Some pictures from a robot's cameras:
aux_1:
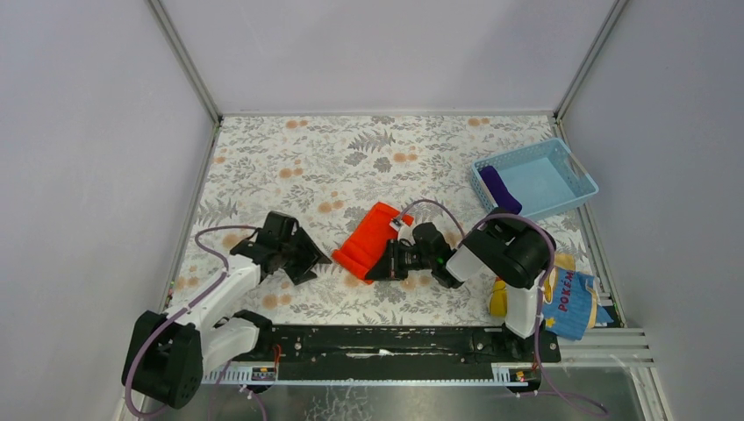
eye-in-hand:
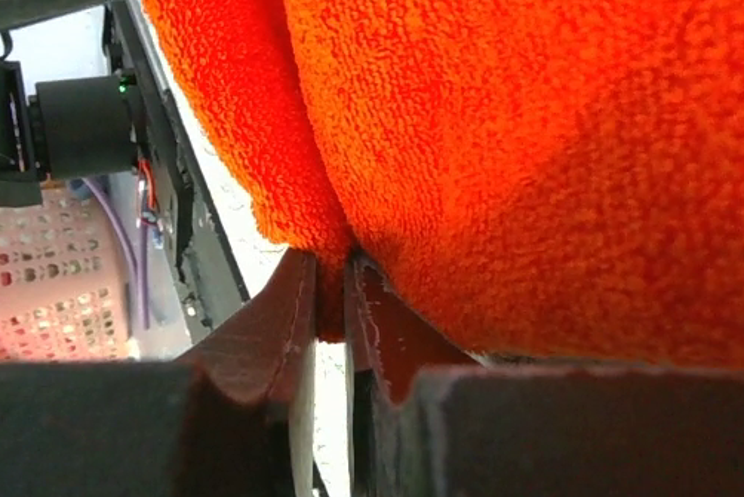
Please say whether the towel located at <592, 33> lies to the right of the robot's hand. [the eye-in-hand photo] Yes.
